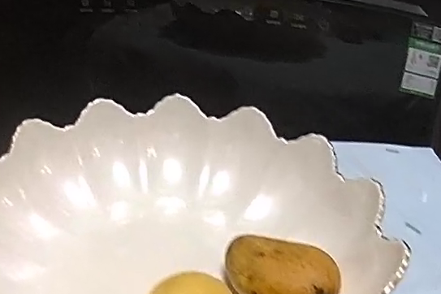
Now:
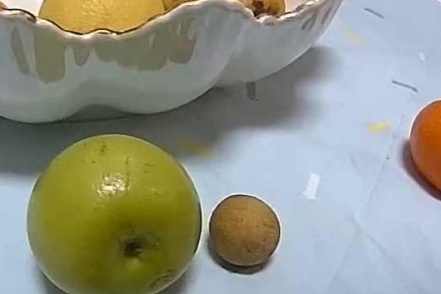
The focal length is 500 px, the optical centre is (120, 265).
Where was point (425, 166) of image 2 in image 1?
out of view
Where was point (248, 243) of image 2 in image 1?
out of view
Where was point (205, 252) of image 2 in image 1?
out of view
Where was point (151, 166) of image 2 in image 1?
out of view
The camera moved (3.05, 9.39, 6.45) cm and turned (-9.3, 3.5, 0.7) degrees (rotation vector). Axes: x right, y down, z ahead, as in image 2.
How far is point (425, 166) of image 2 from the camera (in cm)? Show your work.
In image 1: out of view, so can't triangulate
Depth ≈ 17.5 cm
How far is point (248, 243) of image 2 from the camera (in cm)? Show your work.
In image 1: out of view, so can't triangulate
Depth ≈ 14.7 cm
